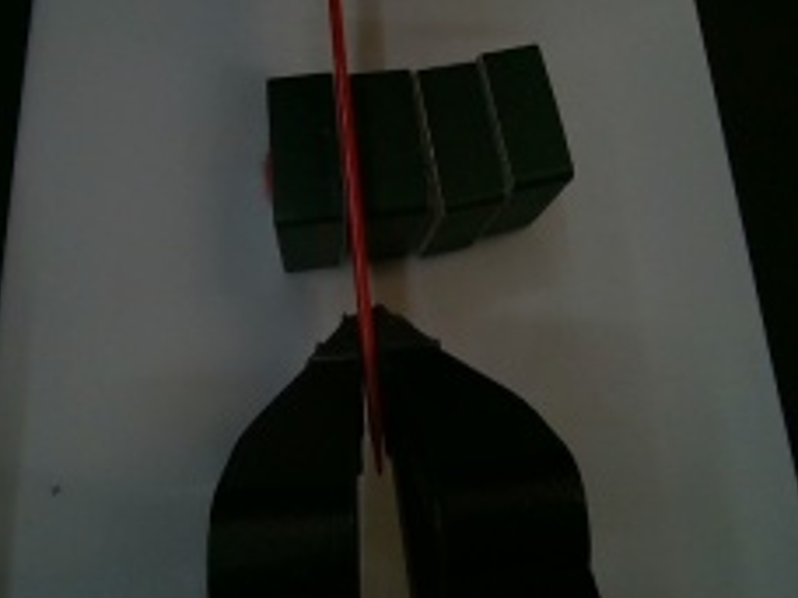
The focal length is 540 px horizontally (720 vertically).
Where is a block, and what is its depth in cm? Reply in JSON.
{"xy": [467, 180], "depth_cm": 14.2}
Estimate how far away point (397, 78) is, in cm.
14.9
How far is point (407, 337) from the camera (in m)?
0.118
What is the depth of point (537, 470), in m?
0.074
